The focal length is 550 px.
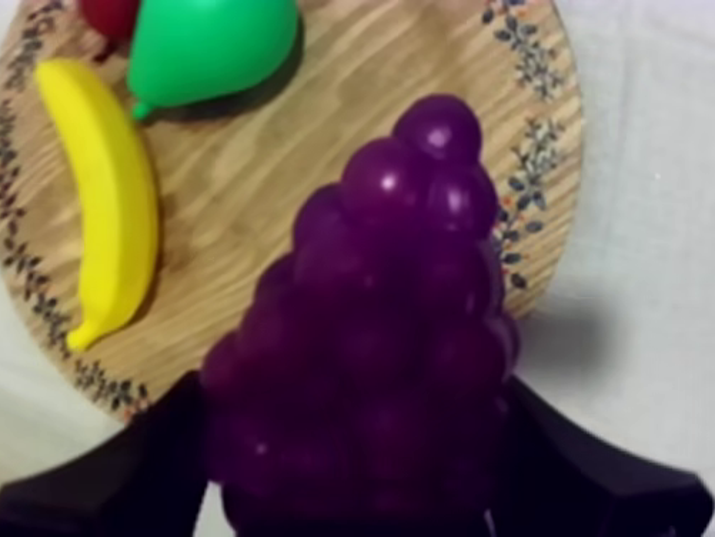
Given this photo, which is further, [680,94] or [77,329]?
[77,329]

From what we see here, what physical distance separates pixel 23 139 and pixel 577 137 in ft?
0.96

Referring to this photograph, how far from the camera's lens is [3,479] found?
31.2 centimetres

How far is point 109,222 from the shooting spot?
23.4cm

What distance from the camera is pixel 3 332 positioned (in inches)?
11.76

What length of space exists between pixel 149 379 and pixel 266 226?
0.10 meters

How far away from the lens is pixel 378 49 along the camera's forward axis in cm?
23.9

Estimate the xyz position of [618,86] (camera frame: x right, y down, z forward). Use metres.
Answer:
(0.121, -0.083, 0.223)

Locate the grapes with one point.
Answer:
(381, 329)

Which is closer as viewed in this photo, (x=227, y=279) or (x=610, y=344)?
(x=610, y=344)

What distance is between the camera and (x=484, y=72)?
22.7 centimetres

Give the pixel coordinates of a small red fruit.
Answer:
(107, 13)

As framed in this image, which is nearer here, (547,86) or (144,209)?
(547,86)

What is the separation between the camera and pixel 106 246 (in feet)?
0.78

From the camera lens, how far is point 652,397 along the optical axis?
0.768 feet

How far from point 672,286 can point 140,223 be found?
0.25m

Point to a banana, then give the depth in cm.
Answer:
(110, 214), 23.3 cm

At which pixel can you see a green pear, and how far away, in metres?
[209, 52], 0.204 metres

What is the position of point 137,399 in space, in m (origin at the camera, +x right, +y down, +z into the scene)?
(-0.116, 0.070, 0.271)

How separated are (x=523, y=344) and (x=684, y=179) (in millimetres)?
110

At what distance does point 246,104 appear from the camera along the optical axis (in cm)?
25.4
